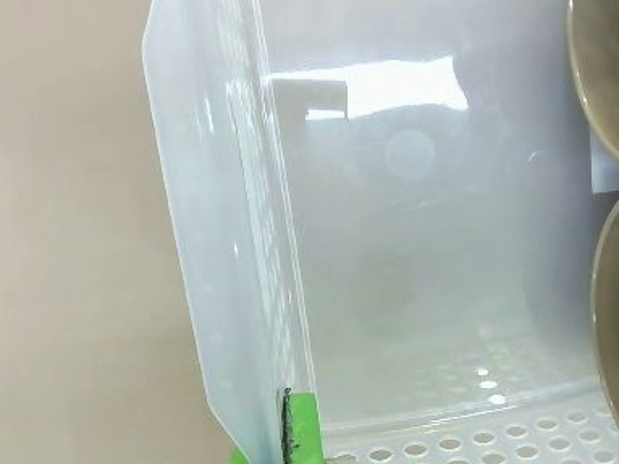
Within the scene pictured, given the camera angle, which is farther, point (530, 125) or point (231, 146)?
point (530, 125)

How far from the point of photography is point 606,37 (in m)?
0.171

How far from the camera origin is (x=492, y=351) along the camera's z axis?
22.0 centimetres

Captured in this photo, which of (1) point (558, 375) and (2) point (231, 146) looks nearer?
(2) point (231, 146)

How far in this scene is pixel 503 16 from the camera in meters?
0.196

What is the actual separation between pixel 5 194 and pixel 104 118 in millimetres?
58

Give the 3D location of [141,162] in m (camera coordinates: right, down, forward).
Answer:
(-0.064, -0.027, 0.217)

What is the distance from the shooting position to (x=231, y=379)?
0.109m

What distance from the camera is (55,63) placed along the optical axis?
212 mm

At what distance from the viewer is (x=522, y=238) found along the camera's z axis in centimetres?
21.1

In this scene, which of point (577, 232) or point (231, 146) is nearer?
point (231, 146)

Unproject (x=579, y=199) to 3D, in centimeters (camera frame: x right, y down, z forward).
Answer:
(10.3, -1.3, 20.7)

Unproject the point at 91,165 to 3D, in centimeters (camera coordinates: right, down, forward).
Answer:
(-8.6, -2.7, 21.9)

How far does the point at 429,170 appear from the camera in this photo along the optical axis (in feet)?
0.685

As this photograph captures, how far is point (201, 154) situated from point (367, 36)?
12.1cm

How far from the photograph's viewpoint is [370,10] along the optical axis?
19.9cm

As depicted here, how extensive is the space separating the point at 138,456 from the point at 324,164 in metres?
0.153

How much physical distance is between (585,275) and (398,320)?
0.077 m

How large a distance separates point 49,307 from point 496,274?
0.184 meters

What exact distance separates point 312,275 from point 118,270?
7.8 cm

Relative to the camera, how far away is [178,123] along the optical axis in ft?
0.324
